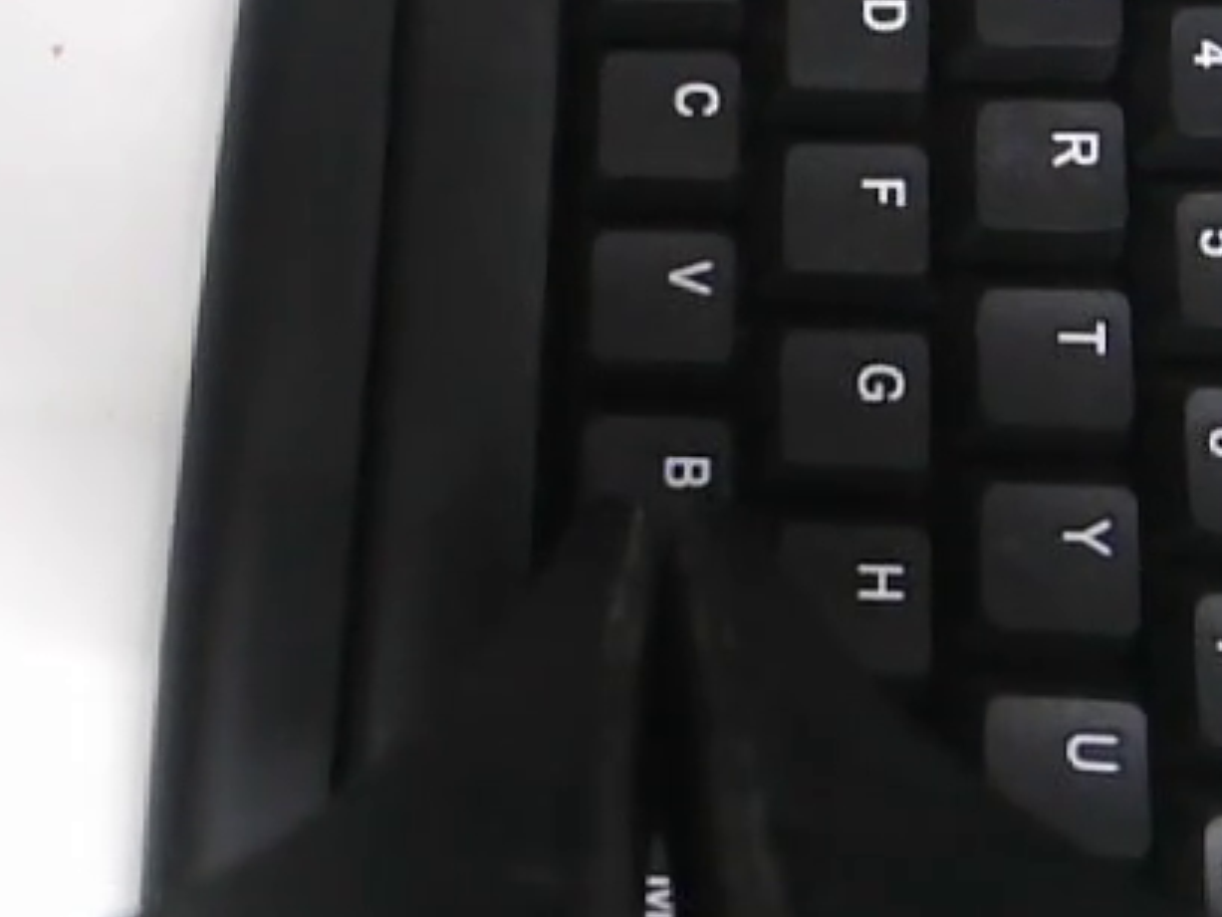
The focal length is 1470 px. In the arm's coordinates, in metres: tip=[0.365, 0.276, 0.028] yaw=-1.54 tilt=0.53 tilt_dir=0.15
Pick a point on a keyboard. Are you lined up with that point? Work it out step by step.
Keyboard: at (954, 94)
Spot straight below the gripper: (669, 663)
Offset right in the picture ≈ 0.029 m
Offset up in the picture ≈ 0.057 m
Picture right, in the arm's axes = (cos(yaw), sin(yaw)) = (cos(-1.54), sin(-1.54)) = (0.031, -1.000)
Picture up, in the arm's axes = (-sin(yaw), cos(yaw)) = (1.000, 0.031)
Move = offset right × picture right + offset up × picture up = 0.029 × (0.031, -1.000) + 0.057 × (1.000, 0.031) = (0.058, -0.027) m
New position = tip + move = (0.365, 0.276) + (0.058, -0.027) = (0.423, 0.249) m
Distance to move = √(0.058² + (-0.027)²) = 0.064 m
Lined up (within 0.02 m)? 0.064 ≥ 0.02, so no
